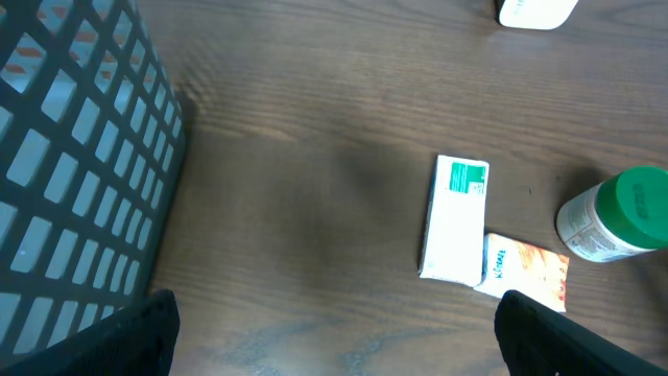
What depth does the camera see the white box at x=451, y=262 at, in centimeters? about 30.1 centimeters
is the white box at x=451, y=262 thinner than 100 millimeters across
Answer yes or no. yes
